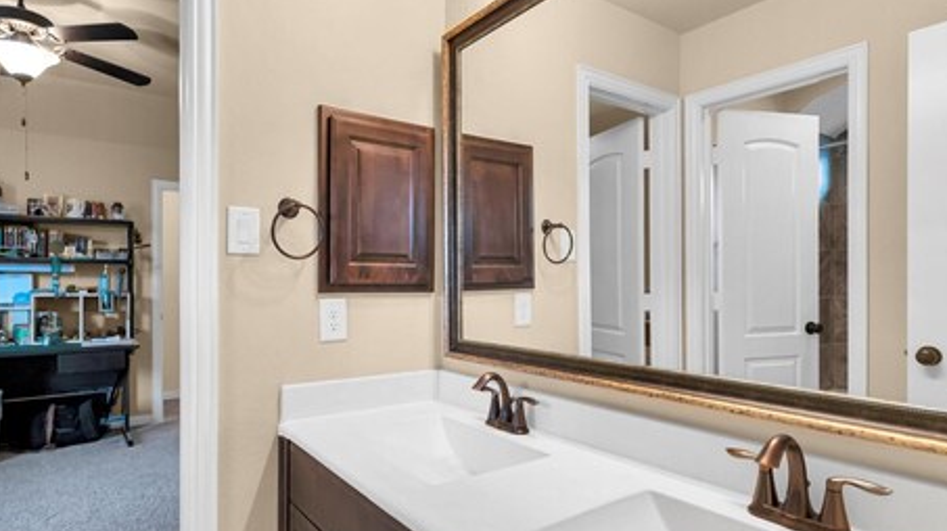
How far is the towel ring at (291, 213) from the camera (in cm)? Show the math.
Endpoints: (294, 198), (294, 261)
True size ≈ 17.9 cm
Size in the image = 261 − 198 = 63 px
Focal length ≈ 560 px
Distance = focal length × true size / size in the image = 560 × 17.9 / 63 = 159.1 cm
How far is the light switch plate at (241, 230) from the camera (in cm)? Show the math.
Endpoints: (243, 206), (243, 255)
True size ≈ 13.5 cm
Size in the image = 255 − 206 = 49 px
Distance = focal length × true size / size in the image = 560 × 13.5 / 49 = 154.3 cm
